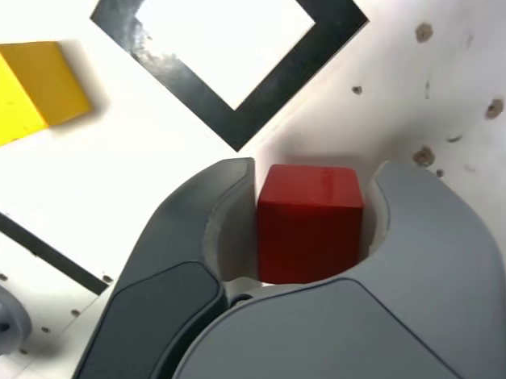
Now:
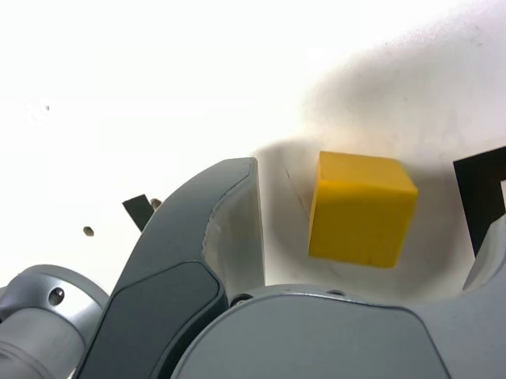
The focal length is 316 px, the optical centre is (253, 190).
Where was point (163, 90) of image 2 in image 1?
out of view
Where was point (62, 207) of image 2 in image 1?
out of view
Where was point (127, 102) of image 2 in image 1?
out of view
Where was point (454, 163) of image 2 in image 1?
[92, 19]
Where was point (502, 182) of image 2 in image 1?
[136, 16]
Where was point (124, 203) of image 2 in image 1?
out of view
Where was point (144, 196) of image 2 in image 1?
out of view
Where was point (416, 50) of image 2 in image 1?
out of view
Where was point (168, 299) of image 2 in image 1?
on the gripper
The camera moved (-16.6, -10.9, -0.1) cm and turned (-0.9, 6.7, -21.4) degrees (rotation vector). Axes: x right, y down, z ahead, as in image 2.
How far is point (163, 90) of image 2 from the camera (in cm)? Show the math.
In image 1: out of view, so can't triangulate
Depth ≈ 17.2 cm
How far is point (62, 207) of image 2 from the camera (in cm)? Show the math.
In image 1: out of view, so can't triangulate
Depth ≈ 22.2 cm
